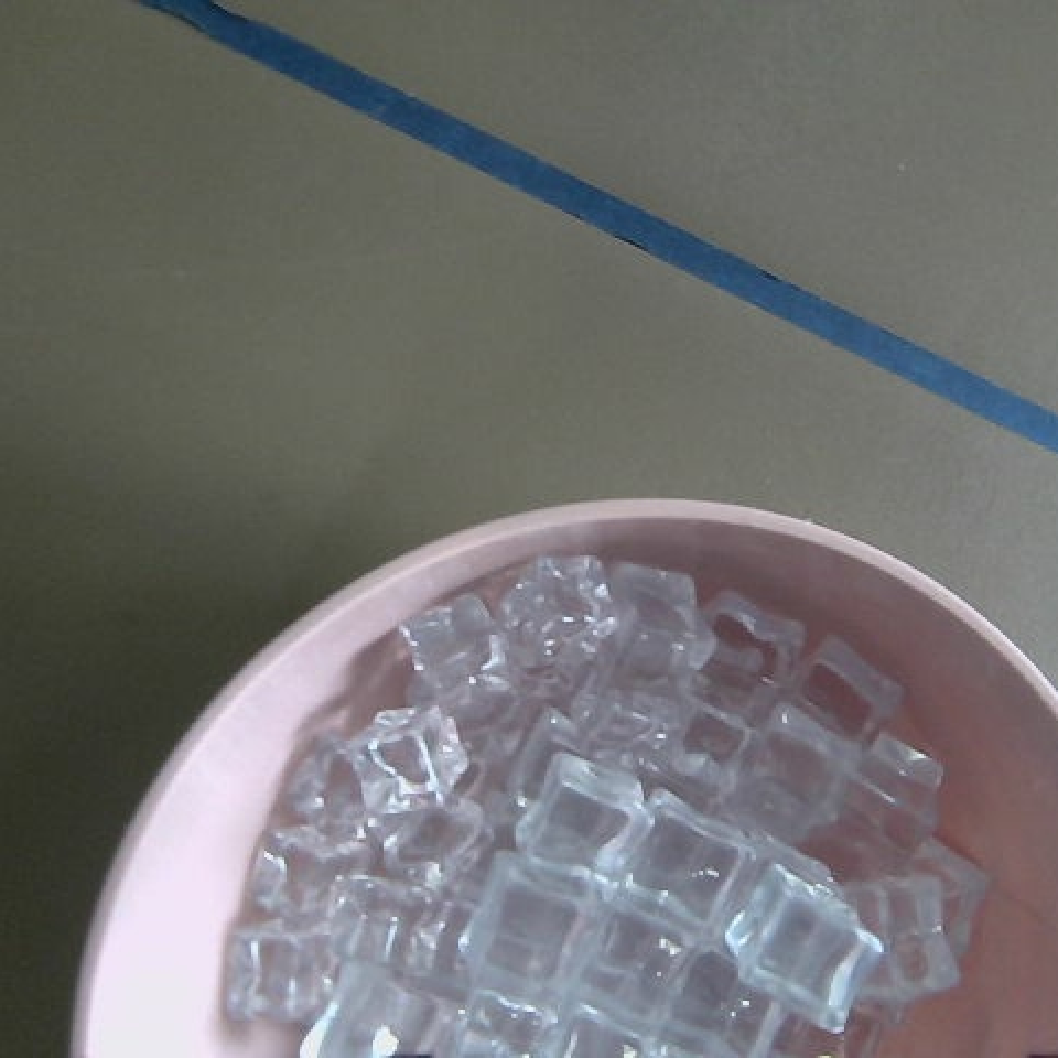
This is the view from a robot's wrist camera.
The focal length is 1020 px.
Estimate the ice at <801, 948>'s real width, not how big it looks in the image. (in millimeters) 30
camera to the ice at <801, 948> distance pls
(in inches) 8.4
